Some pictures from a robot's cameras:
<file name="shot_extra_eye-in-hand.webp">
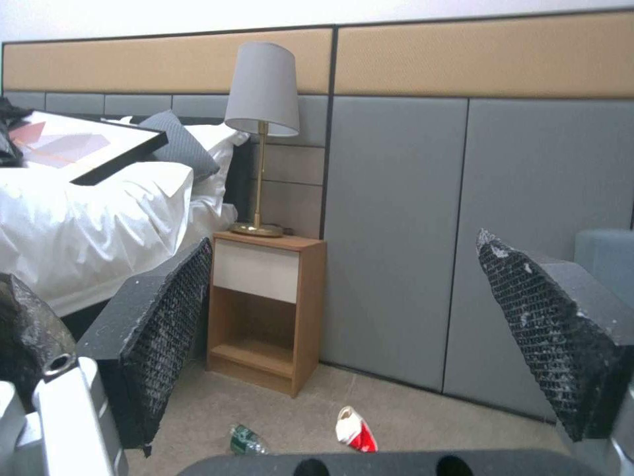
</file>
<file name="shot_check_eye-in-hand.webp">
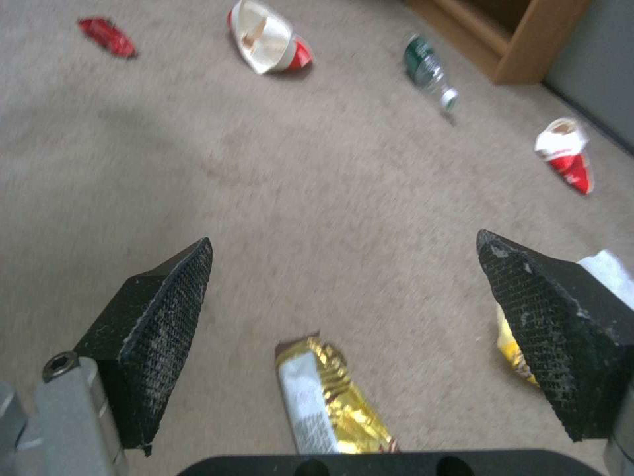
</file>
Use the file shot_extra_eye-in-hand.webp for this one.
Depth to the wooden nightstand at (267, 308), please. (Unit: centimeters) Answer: Around 140 centimeters
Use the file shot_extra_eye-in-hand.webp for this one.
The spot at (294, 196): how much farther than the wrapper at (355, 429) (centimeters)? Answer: Around 42 centimeters
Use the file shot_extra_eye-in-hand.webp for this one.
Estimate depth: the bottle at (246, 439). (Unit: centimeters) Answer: Around 87 centimeters
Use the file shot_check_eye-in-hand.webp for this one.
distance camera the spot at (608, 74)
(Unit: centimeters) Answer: Around 85 centimeters
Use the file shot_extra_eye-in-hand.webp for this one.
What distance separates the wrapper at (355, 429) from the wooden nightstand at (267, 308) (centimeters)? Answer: Around 57 centimeters
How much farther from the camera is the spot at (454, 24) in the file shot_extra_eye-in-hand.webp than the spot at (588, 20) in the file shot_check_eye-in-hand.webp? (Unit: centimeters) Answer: 37 centimeters
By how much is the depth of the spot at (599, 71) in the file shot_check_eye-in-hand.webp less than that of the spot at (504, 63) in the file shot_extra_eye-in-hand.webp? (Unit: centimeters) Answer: 32 centimeters
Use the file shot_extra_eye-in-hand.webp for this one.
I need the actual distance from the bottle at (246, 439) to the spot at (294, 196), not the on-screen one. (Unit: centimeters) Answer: Around 77 centimeters
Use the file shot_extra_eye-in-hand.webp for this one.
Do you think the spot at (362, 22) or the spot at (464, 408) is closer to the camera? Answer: The spot at (464, 408)
